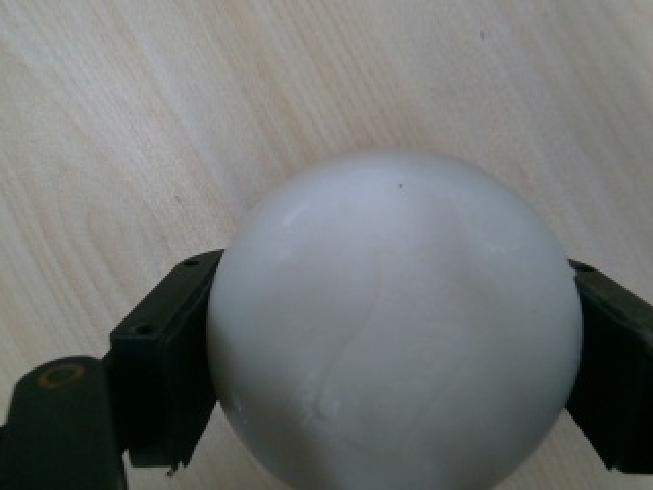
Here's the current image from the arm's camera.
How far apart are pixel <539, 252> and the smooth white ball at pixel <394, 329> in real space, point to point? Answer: Straight line: 1.1 in.
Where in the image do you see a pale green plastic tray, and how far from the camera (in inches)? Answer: I can't tell, because I don't see any pale green plastic tray.
